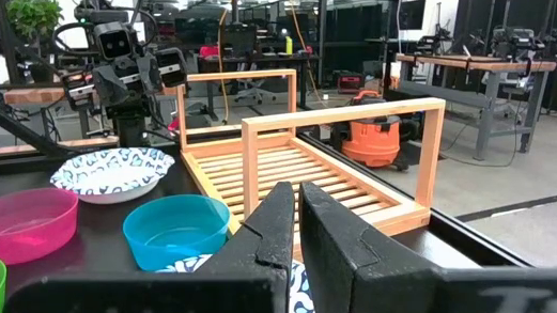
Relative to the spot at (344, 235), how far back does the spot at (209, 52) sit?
My estimate is 169.1 inches.

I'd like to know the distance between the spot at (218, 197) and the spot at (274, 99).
About 177.7 inches.

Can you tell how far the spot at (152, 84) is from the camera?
I'd say 20.8 inches.

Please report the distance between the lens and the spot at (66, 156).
Roughly 27.4 inches.

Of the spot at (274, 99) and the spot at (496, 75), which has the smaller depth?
That would be the spot at (496, 75).

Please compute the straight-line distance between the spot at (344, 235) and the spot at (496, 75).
~153.3 inches

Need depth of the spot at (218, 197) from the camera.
I'd estimate 19.7 inches.

